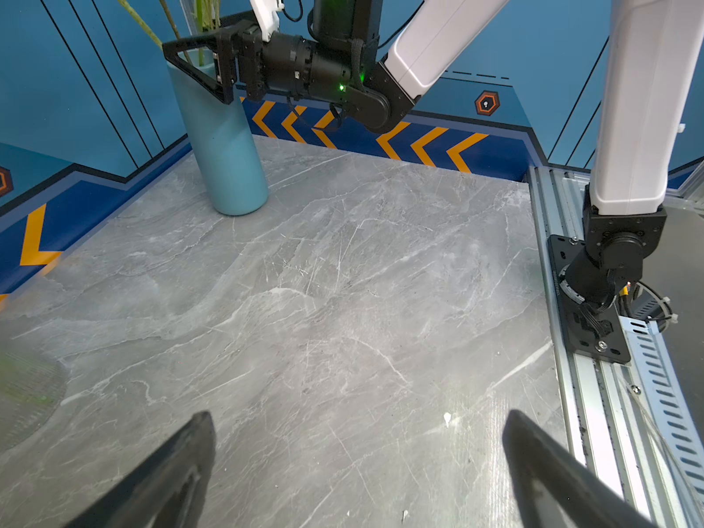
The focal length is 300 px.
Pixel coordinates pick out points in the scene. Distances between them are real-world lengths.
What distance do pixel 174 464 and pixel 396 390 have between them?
29.0 cm

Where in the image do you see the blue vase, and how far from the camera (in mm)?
[222, 150], 440 mm

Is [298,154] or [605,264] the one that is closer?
[605,264]

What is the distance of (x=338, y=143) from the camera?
2.400 ft

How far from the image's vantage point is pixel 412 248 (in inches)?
18.57

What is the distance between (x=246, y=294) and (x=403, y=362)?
23.0 centimetres

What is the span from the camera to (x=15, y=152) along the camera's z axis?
417 mm

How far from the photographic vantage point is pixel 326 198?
1.816 feet

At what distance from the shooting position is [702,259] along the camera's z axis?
1.501ft

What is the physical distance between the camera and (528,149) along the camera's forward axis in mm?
605

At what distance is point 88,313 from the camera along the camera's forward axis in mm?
400

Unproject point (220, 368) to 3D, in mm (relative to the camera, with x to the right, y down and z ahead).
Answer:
(-153, 114, 353)

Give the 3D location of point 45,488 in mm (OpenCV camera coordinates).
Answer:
(-281, 193, 284)

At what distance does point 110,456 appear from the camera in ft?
0.982

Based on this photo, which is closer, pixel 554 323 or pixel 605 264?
pixel 605 264

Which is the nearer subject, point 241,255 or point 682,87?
point 682,87

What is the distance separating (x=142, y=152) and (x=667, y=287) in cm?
92.6

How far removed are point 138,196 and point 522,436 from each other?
690mm
